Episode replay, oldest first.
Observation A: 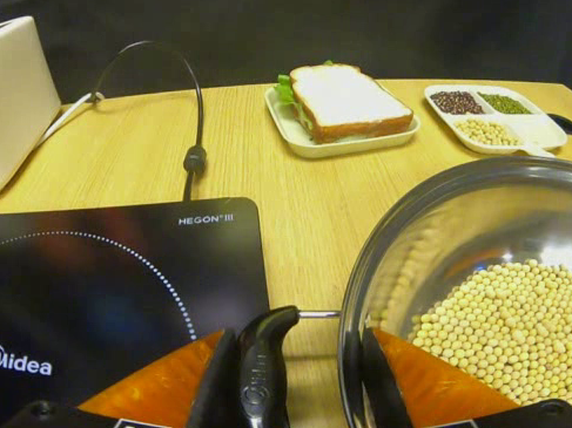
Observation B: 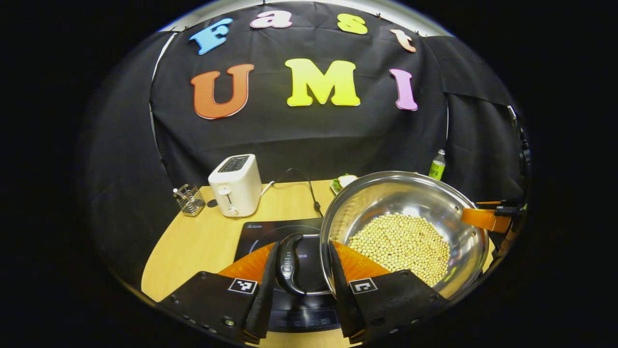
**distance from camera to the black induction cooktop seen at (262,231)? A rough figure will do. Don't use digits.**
fourteen inches

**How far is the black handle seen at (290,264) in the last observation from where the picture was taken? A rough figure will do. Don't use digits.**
four inches

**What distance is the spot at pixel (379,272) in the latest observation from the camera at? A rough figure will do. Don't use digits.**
three inches

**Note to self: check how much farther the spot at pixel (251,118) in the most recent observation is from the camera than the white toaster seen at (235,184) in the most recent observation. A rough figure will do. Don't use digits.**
eight inches

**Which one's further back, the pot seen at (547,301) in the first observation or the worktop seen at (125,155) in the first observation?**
the worktop

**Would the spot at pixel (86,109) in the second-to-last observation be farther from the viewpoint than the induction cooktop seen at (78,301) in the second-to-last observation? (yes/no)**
yes

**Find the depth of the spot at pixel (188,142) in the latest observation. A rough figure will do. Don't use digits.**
twenty-two inches

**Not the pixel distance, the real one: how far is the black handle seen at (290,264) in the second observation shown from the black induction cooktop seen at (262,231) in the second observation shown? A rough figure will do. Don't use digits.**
eleven inches

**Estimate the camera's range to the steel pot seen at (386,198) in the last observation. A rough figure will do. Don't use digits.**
ten inches

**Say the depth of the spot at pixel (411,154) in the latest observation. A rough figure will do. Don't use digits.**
twenty-nine inches

